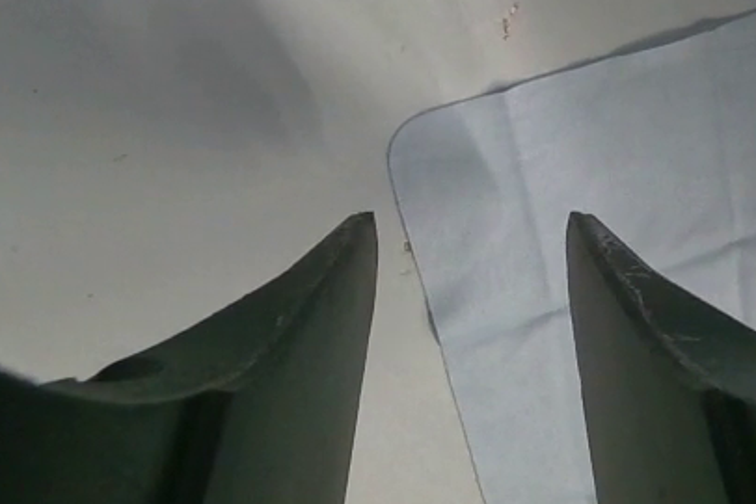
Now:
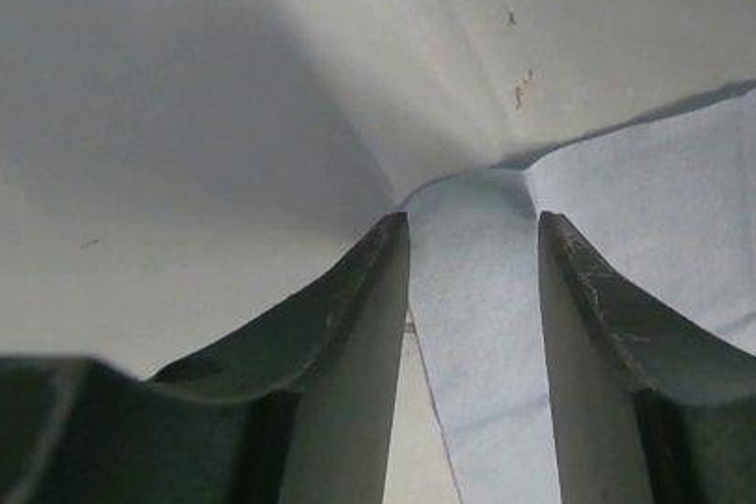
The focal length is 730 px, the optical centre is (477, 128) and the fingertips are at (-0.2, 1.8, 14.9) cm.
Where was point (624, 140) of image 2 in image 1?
[604, 71]
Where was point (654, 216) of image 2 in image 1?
[634, 145]
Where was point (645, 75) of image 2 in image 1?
[624, 10]
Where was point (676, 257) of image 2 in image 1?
[657, 186]
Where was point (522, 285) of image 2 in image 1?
[509, 208]
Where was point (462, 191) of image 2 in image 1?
[452, 120]
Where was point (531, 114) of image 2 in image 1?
[517, 44]
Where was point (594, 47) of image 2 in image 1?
out of view
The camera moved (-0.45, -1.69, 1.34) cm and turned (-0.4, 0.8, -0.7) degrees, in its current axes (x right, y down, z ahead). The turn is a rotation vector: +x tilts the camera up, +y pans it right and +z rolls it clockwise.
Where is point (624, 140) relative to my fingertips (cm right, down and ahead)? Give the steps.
Same point in image 1: (604, 71)
Lens distortion: small
Without the rotation = (604, 71) rotated by (0.4, -0.8, 0.7) degrees = (594, 68)
Parallax in y = 68 − 140 = -72 px
Pixels from centre = 68 − 128 = -60 px
Depth = (focal length × move down − pixels from centre × move ahead) / parallax = (730 × (-1.69) − (-60) × 1.34) / (-72) = (-1233.7 − (-80.4)) / (-72) = -1153.3 / (-72) = 16.0 cm
Right of the camera = (x − centre x) × depth / focal length = (624 − 477) × 16.0 / 730 = 3.2 cm
Down from the camera = (y − centre y) × depth / focal length = (140 − 128) × 16.0 / 730 = 0.3 cm
Offset = (right, down, depth) − fingertips = (3.2, 0.3, 16.0) − (-0.2, 1.8, 14.9) = (3.4, -1.5, 1.1) cm
Between the fingers? no
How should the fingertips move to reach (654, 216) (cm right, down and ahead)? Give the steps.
Same point in image 1: (634, 145)
Lens distortion: small
Without the rotation = (634, 145) rotated by (0.4, -0.8, 0.7) degrees = (623, 142)
Parallax in y = 142 − 216 = -74 px
Pixels from centre = 142 − 128 = 14 px
Depth = (focal length × move down − pixels from centre × move ahead) / parallax = (730 × (-1.69) − 14 × 1.34) / (-74) = (-1233.7 − 18.76) / (-74) = -1252.46 / (-74) = 16.9 cm
Right of the camera = (x − centre x) × depth / focal length = (654 − 477) × 16.9 / 730 = 4.1 cm
Down from the camera = (y − centre y) × depth / focal length = (216 − 128) × 16.9 / 730 = 2.0 cm
Offset = (right, down, depth) − fingertips = (4.1, 2.0, 16.9) − (-0.2, 1.8, 14.9) = (4.3, 0.2, 2.0) cm
Between the fingers? maybe
